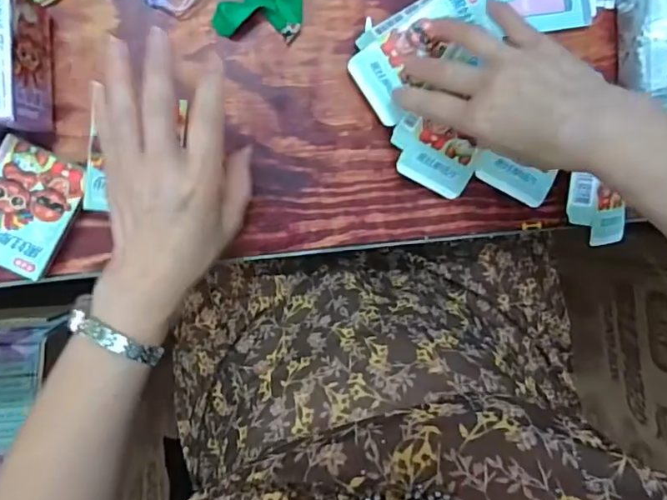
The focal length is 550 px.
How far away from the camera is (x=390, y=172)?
47.0cm

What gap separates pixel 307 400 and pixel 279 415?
0.076 feet

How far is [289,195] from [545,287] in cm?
27.0

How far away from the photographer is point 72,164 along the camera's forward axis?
1.390 feet

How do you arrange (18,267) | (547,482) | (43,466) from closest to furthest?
1. (547,482)
2. (43,466)
3. (18,267)

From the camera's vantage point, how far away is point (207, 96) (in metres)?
0.342

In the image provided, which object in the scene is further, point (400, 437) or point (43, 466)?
point (43, 466)

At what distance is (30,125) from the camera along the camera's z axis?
402 millimetres

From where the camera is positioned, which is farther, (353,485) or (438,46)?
(438,46)

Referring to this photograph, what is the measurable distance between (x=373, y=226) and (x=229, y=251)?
0.123 meters

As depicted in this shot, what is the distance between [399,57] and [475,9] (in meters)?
0.071

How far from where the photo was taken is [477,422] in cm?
27.1

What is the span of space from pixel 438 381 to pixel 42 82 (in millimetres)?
362

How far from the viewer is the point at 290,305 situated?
49.5 cm

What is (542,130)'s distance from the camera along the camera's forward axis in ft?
1.136

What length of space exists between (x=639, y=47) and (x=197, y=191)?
38.2 centimetres

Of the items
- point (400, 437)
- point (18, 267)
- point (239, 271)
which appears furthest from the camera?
point (239, 271)

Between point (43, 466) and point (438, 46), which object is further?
point (438, 46)

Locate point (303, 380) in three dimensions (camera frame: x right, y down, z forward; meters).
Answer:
(-0.022, 0.095, 0.412)

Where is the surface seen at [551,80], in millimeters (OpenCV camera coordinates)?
(137, -107, 341)

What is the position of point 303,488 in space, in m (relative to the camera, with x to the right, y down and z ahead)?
(-0.014, 0.107, 0.255)

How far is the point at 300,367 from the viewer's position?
0.424m

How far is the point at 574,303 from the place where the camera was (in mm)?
1042
